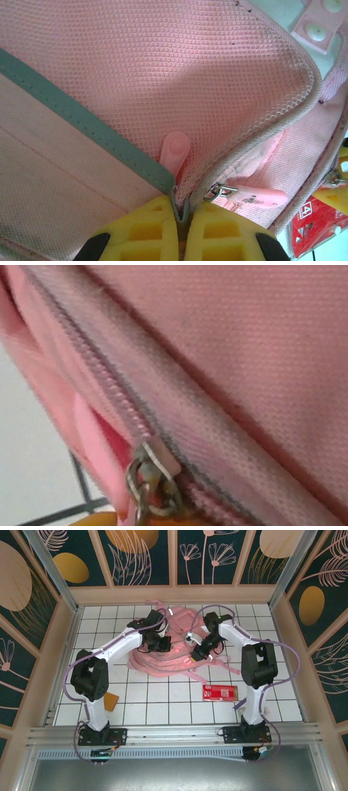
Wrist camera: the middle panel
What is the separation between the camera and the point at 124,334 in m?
0.075

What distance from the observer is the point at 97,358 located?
80 mm

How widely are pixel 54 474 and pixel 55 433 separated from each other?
0.020 m

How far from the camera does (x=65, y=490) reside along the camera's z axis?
0.208m

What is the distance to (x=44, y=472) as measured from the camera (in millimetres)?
212

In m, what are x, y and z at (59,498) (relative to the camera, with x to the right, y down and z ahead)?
(-0.055, 0.049, 0.209)

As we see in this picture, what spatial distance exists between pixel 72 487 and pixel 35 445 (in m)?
0.029

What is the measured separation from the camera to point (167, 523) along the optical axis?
0.086m

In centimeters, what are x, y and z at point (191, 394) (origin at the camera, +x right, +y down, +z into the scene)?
(0.3, 0.0, 7.2)

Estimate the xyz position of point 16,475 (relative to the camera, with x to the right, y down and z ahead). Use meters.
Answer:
(-0.080, 0.041, 0.219)

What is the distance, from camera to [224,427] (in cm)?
7.1

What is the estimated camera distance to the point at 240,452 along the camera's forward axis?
70mm

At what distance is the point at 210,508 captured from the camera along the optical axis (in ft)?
0.245

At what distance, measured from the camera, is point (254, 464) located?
70 mm
